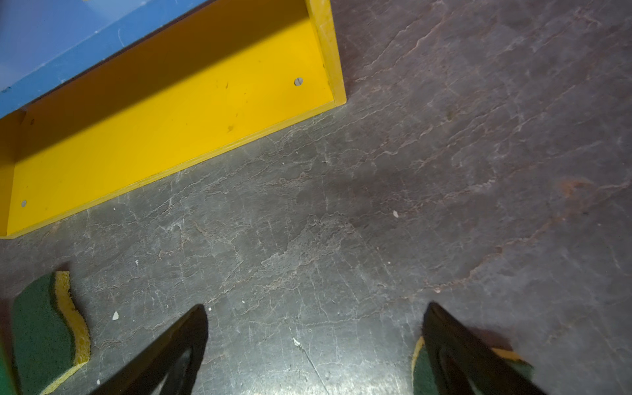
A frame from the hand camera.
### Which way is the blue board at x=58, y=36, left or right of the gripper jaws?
Left.

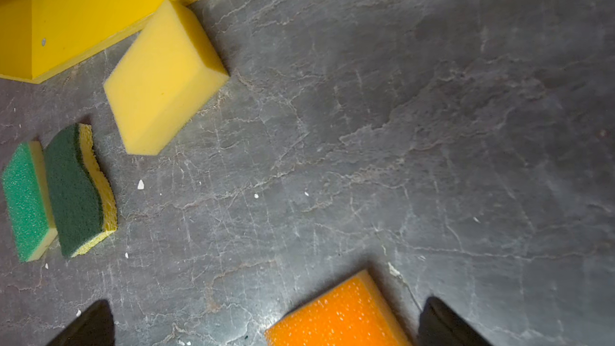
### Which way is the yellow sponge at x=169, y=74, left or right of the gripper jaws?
Left.

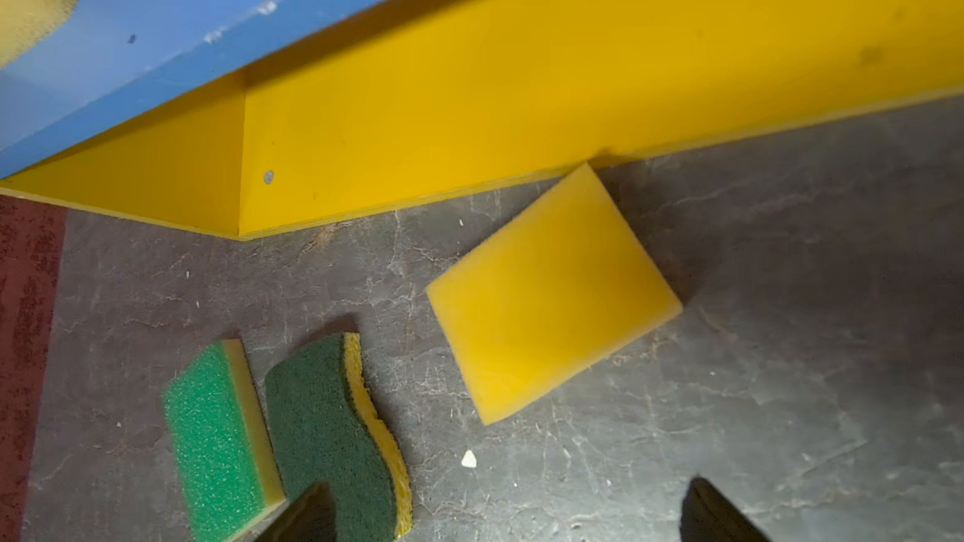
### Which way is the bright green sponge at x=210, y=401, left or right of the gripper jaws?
Left.

